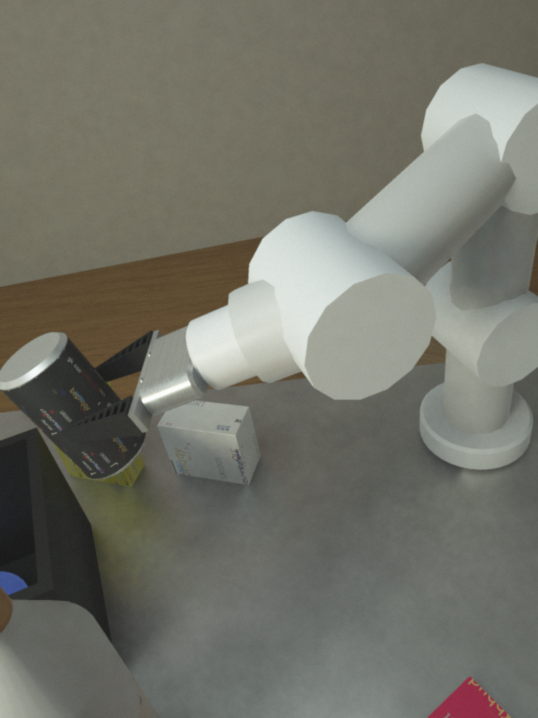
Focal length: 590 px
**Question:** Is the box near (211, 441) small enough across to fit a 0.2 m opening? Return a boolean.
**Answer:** true

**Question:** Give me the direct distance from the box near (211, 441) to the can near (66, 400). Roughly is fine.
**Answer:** 0.26 m

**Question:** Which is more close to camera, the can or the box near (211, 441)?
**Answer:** the can

